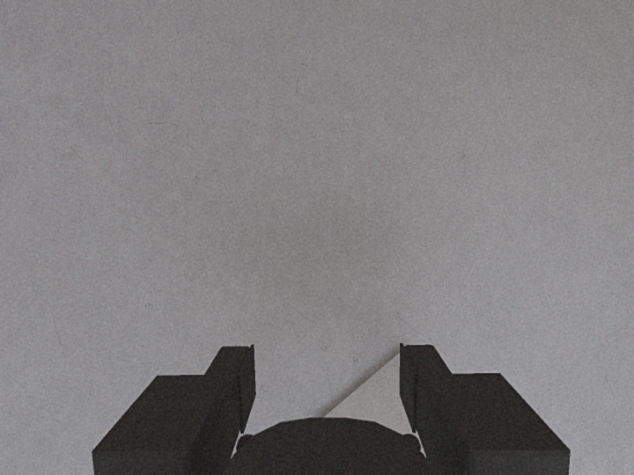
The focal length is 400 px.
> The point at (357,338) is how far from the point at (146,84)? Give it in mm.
Roughly 295mm.
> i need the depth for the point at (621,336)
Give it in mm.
Roughly 287mm.
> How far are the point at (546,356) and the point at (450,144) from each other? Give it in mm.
Roughly 197mm.
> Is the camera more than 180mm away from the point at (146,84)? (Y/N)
Y.
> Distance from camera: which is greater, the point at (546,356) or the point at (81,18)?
The point at (81,18).
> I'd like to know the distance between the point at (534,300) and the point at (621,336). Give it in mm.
Roughly 64mm.
